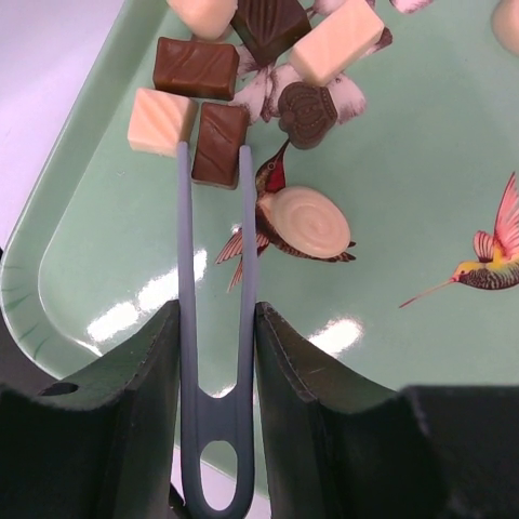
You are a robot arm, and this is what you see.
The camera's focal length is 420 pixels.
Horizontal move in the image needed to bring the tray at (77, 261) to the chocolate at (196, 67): right.
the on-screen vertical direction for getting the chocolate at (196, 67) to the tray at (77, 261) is down
